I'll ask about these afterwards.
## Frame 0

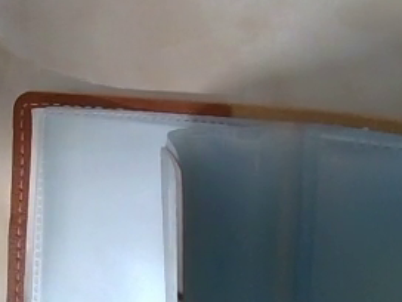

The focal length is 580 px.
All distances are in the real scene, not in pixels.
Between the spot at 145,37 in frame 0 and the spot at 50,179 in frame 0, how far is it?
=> 4.6cm
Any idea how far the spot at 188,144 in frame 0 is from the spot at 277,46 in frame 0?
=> 2.8cm
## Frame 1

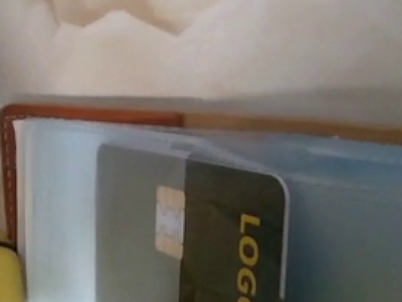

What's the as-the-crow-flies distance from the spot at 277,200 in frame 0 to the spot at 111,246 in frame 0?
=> 4.5cm
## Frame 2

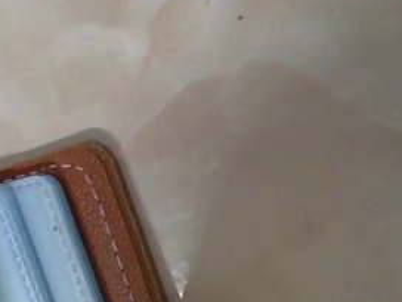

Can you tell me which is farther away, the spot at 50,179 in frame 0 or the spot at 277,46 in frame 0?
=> the spot at 50,179 in frame 0
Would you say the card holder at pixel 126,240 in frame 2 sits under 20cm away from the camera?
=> yes
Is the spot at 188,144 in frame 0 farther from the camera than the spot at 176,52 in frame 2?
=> yes
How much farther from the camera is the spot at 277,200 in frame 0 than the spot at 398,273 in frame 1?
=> 3.6cm
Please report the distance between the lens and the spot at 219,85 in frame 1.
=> 10.2cm
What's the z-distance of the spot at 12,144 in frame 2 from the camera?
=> 9.9cm
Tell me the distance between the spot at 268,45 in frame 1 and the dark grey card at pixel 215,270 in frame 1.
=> 3.7cm
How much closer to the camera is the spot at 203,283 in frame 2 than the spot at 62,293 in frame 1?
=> 3.8cm
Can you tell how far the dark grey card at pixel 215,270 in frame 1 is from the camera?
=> 8.5cm
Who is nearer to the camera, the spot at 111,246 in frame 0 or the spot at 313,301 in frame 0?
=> the spot at 313,301 in frame 0
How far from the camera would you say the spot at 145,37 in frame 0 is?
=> 13.1cm
